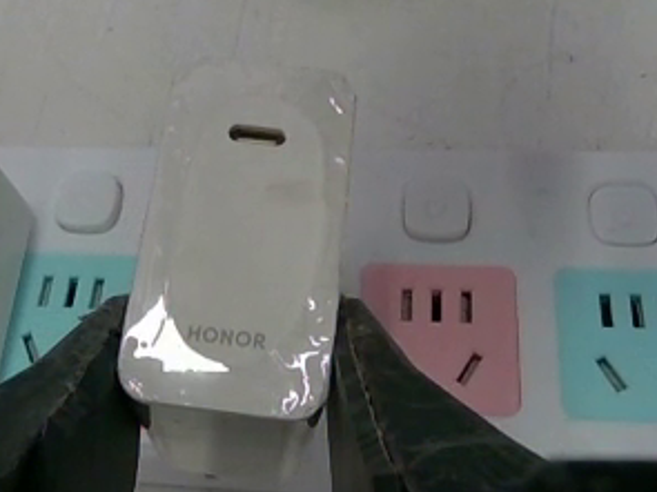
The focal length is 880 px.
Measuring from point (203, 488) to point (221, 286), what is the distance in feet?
0.336

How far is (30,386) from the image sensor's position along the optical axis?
0.100 m

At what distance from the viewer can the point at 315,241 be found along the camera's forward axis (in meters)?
0.123

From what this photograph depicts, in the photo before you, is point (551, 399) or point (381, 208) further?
point (381, 208)

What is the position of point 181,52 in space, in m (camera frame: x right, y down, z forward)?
(-0.046, -0.061, 0.271)

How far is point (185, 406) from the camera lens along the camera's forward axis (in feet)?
0.372

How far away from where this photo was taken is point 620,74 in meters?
0.255

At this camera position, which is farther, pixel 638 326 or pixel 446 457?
pixel 638 326

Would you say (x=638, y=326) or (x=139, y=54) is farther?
(x=139, y=54)

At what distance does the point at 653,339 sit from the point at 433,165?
2.44 inches

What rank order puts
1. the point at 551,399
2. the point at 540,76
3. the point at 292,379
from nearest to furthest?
1. the point at 292,379
2. the point at 551,399
3. the point at 540,76

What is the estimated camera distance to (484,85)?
0.841 ft

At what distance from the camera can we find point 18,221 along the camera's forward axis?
0.657ft

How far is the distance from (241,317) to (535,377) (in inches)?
3.41

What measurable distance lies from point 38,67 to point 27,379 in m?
0.193

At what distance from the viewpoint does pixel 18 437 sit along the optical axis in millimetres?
85

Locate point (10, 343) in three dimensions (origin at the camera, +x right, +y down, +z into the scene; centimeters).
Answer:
(-7.2, 2.2, 19.4)

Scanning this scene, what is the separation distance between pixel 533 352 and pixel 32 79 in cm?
17.7

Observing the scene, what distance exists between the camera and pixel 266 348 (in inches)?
4.59

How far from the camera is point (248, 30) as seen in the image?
10.74 inches

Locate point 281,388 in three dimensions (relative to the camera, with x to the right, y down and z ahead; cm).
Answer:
(-0.6, 1.9, 11.5)

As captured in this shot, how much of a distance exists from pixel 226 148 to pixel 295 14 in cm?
15.7

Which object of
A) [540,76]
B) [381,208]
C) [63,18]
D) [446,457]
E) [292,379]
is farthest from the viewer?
[63,18]
